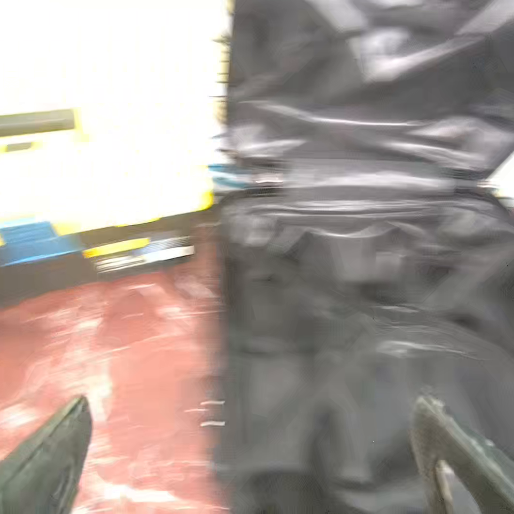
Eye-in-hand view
L/R offset to the suitcase at (365,234) from the tips? Tell me briefly. Answer: Should be 0.171 m right.
In gripper-forward terms, how far away is the suitcase at (365,234) from the tips? Tell me briefly. Answer: 0.363 m from the fingertips.
